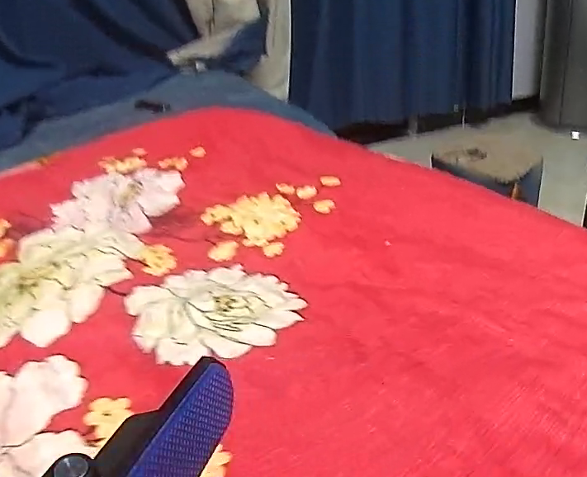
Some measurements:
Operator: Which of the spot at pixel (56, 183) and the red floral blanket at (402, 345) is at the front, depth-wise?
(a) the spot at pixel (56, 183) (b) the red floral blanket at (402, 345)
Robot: b
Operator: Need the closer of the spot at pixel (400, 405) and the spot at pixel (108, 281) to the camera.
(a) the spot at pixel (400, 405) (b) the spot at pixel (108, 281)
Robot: a
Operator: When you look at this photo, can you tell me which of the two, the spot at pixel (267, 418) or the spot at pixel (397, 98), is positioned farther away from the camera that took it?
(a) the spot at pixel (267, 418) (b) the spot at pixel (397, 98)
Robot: b
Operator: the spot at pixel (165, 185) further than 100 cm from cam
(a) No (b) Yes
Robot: a
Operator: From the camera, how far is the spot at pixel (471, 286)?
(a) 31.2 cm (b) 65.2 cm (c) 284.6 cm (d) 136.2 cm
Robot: a
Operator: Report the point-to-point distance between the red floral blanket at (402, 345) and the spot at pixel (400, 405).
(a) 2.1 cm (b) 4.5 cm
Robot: b
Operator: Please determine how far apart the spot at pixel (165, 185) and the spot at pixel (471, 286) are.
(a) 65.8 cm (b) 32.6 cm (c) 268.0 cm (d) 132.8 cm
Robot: b
